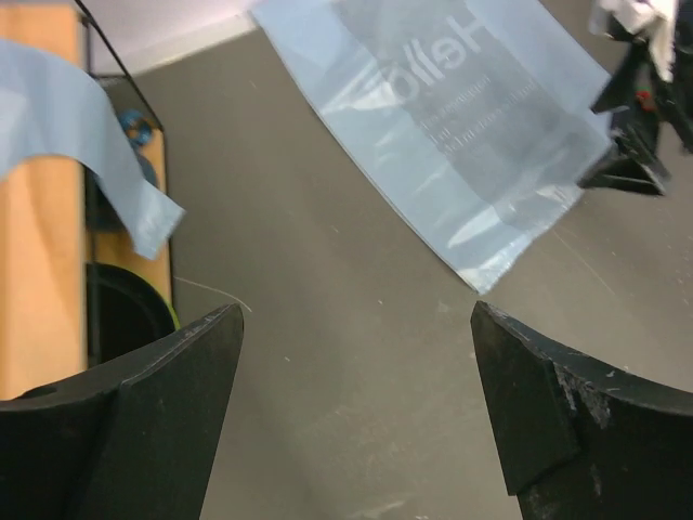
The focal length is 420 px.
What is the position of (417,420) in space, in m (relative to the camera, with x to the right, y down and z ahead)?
(0.062, 0.153, 0.403)

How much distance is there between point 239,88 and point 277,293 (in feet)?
0.732

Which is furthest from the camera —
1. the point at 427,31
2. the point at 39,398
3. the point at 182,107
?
the point at 427,31

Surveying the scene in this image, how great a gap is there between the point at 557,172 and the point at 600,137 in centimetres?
7.7

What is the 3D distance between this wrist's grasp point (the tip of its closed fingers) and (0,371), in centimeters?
19.9

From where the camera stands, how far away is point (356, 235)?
43.1 centimetres

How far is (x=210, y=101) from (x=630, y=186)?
41.8 centimetres

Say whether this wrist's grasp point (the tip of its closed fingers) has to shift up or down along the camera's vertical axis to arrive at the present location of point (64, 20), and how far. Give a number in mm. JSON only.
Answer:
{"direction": "up", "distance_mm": 168}

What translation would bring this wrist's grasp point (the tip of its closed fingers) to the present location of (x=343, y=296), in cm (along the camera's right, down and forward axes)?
(-0.9, 1.6, 26.8)

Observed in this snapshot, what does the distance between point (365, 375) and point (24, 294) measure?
0.907ft

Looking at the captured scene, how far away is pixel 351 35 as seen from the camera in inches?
18.80

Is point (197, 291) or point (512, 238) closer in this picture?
point (197, 291)

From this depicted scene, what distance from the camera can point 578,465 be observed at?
0.078m

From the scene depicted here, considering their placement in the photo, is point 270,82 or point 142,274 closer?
point 142,274

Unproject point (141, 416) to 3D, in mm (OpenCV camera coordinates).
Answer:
(-41, 31, 82)

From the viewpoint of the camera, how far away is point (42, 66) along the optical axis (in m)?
0.247

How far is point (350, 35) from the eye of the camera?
0.477m

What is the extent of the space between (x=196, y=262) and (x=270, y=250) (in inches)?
2.79

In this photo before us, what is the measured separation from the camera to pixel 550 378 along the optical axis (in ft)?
0.291

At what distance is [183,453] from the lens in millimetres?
102

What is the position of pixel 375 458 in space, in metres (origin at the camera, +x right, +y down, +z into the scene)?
(0.022, 0.184, 0.391)

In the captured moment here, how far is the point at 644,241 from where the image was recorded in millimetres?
472

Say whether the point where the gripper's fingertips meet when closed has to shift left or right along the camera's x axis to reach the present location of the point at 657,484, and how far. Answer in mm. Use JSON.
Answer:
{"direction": "right", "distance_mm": 43}

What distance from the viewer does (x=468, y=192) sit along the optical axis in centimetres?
45.6

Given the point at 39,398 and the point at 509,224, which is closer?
the point at 39,398

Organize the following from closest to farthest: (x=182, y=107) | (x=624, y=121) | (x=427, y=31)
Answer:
(x=624, y=121) → (x=182, y=107) → (x=427, y=31)

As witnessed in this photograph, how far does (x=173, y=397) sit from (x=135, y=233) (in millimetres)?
278
